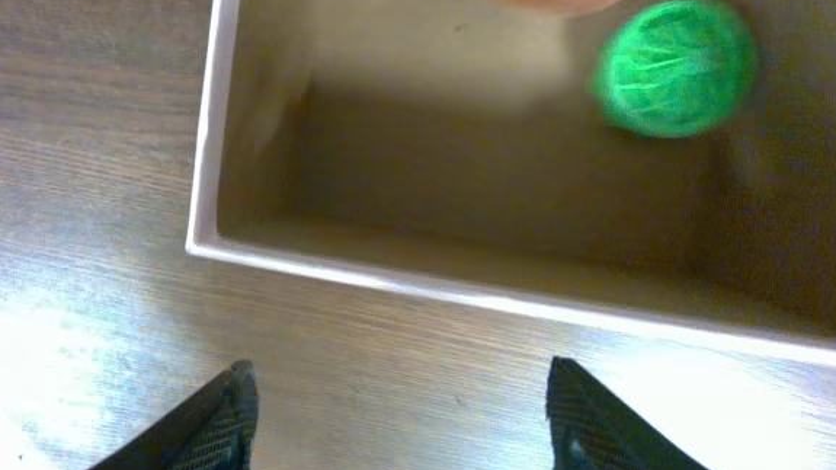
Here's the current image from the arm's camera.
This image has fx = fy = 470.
**Could you work out how far sideways the hand has to go to line up with the green ball at pixel x=676, y=69? Reply in plain English.**
For the fingers to line up with the green ball at pixel x=676, y=69, the hand should shift 0.110 m right.

**Could you work out how far sideways the hand has to go to line up with the container at pixel x=418, y=170? Reply in plain English.**
For the fingers to line up with the container at pixel x=418, y=170, the hand should shift 0.012 m right.

**With 0.29 m more along my pointing direction, would I still be short of the container at pixel x=418, y=170?**
no

